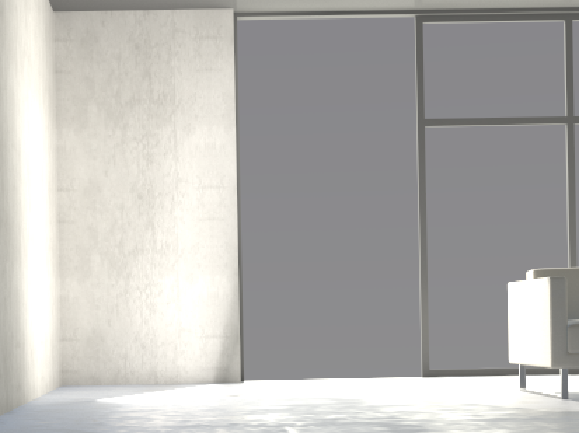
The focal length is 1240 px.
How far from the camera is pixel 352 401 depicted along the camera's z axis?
6.12 meters

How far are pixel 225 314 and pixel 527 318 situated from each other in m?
2.48

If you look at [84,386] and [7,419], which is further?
[84,386]

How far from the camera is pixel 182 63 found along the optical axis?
27.6 ft

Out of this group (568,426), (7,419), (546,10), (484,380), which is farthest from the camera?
(546,10)

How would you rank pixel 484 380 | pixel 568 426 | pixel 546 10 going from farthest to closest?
pixel 546 10 → pixel 484 380 → pixel 568 426

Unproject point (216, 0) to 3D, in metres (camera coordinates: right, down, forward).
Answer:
(-0.48, -1.40, 8.24)

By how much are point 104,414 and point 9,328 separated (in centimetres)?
71

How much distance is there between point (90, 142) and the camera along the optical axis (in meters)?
8.31

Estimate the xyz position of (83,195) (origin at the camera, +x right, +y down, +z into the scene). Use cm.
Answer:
(-138, -14, 828)

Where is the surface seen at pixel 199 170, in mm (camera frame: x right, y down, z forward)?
(-602, -306, 8348)

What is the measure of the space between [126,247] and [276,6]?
189 centimetres

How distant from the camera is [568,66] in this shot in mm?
8779

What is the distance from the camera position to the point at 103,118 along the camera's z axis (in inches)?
328

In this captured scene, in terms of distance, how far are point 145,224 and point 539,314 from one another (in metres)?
3.04

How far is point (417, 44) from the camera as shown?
8.71m

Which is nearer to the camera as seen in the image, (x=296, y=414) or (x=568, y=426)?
(x=568, y=426)

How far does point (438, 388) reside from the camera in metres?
7.11

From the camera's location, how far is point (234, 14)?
8.57 m

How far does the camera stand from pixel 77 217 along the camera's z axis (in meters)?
8.25

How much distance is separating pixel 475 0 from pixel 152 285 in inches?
112

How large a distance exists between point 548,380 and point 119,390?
106 inches
